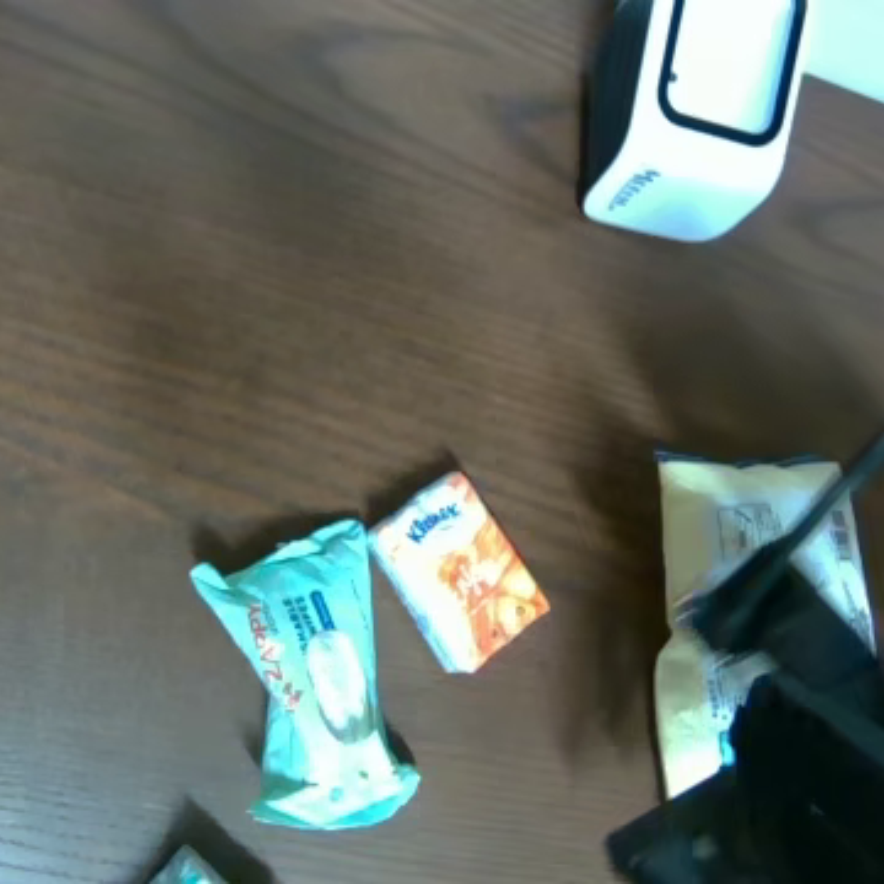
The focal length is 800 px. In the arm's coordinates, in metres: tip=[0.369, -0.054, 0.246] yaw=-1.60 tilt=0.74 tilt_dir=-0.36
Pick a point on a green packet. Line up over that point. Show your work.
Green packet: pixel (293, 605)
Going straight down, the gripper lands at: (166, 657)
Offset right in the picture ≈ 0.044 m
Offset up in the picture ≈ 0.021 m
Picture right, in the arm's axes = (cos(yaw), sin(yaw)) = (cos(-1.60), sin(-1.60)) = (-0.029, -1.000)
Picture up, in the arm's axes = (-sin(yaw), cos(yaw)) = (1.000, -0.029)
Move = offset right * picture right + offset up * picture up = 0.044 * (-0.029, -1.000) + 0.021 * (1.000, -0.029) = (0.020, -0.045) m
New position = tip + move = (0.369, -0.054) + (0.020, -0.045) = (0.389, -0.099) m
Distance to move = sqrt(0.020^2 + (-0.045)^2) = 0.049 m
Lined up to begin with (within 0.02 m)? 0.049 >= 0.02, so no
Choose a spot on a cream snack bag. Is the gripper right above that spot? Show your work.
Cream snack bag: pixel (728, 504)
Going straight down, the gripper lands at: (166, 657)
Offset right in the picture ≈ 0.250 m
Offset up in the picture ≈ 0.071 m
Picture right, in the arm's axes = (cos(yaw), sin(yaw)) = (cos(-1.60), sin(-1.60)) = (-0.029, -1.000)
Picture up, in the arm's axes = (-sin(yaw), cos(yaw)) = (1.000, -0.029)
Move = offset right * picture right + offset up * picture up = 0.250 * (-0.029, -1.000) + 0.071 * (1.000, -0.029) = (0.064, -0.252) m
New position = tip + move = (0.369, -0.054) + (0.064, -0.252) = (0.433, -0.306) m
Distance to move = sqrt(0.064^2 + (-0.252)^2) = 0.260 m
Lined up (within 0.02 m)? 0.260 >= 0.02, so no
